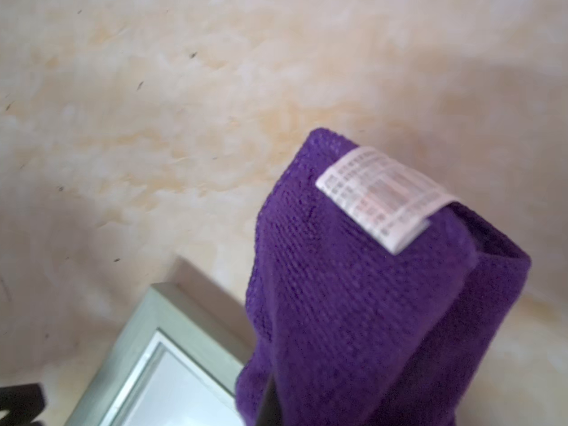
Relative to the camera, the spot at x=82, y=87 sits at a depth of 0.27 m.
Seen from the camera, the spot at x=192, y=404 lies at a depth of 0.19 m.
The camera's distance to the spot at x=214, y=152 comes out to 0.22 m.
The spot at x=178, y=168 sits 0.23 m from the camera.
